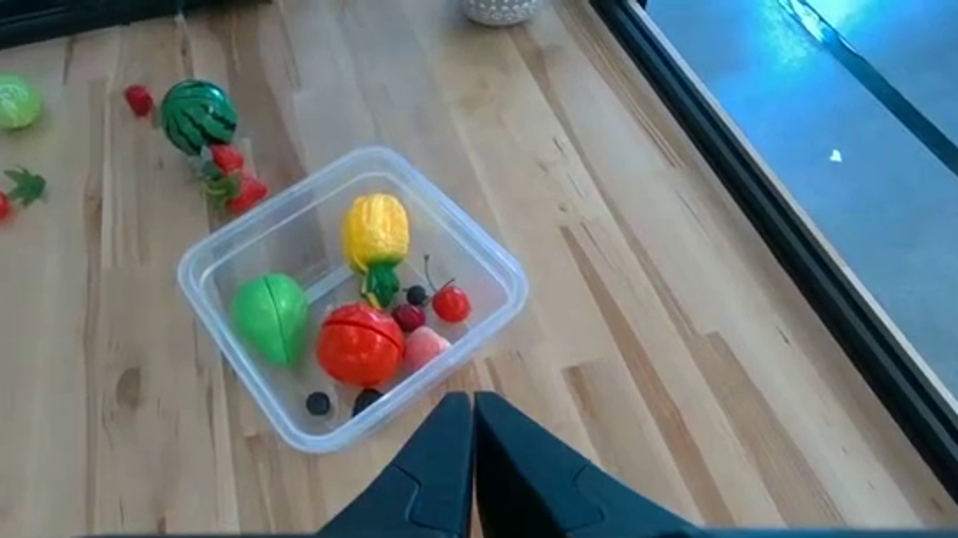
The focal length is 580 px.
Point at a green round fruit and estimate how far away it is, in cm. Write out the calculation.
Position in the image: (197, 111)
Edge pixels: (164, 128), (232, 102)
Size in the image = √((232 − 164)² + (128 − 102)²) = 73 px
Physical size ≈ 5.7 cm
Distance = focal length × physical size / size in the image = 580 × 5.7 / 73 = 45.3 cm
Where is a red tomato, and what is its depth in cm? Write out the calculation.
Position in the image: (362, 336)
Edge pixels: (320, 331), (400, 358)
Size in the image = √((400 − 320)² + (358 − 331)²) = 84 px
Physical size ≈ 5.2 cm
Distance = focal length × physical size / size in the image = 580 × 5.2 / 84 = 35.9 cm
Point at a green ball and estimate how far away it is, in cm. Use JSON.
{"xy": [7, 94], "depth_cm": 49.5}
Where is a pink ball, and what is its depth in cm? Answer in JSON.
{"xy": [424, 343], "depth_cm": 37.6}
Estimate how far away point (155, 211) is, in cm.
46.7
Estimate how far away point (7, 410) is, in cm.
38.7
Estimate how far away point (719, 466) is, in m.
0.351
